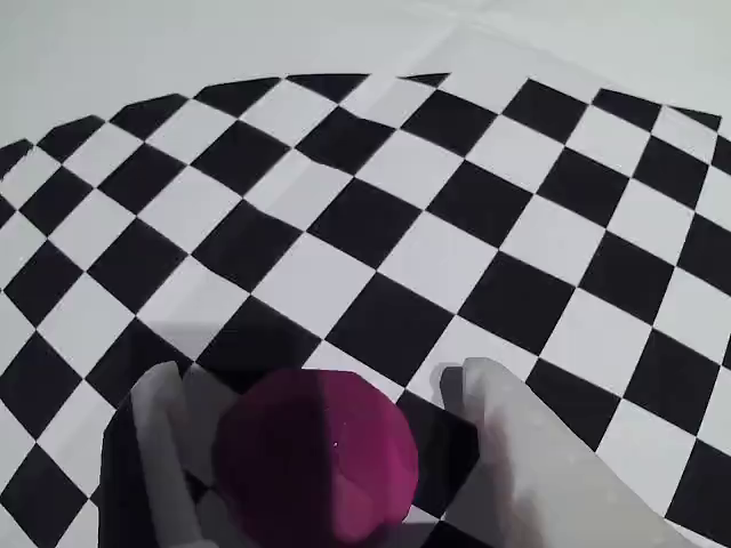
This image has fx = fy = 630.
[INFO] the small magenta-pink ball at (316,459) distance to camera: 8.6 centimetres
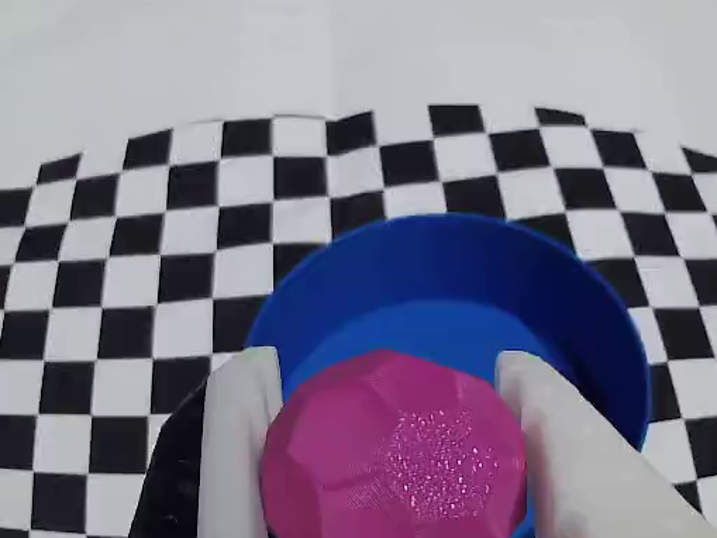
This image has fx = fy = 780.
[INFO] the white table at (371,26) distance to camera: 32.6 centimetres
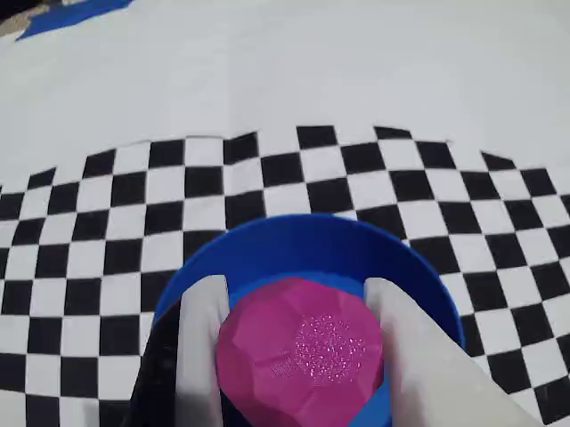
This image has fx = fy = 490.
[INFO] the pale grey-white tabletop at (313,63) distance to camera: 29.4 centimetres
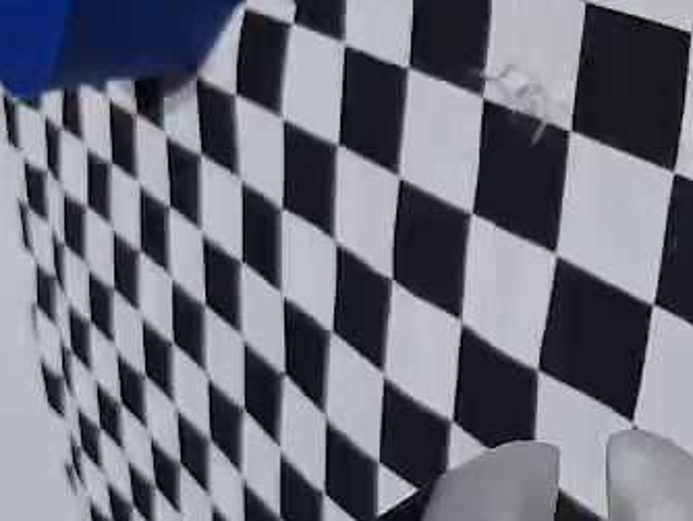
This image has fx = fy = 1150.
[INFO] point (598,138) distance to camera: 16.2 centimetres
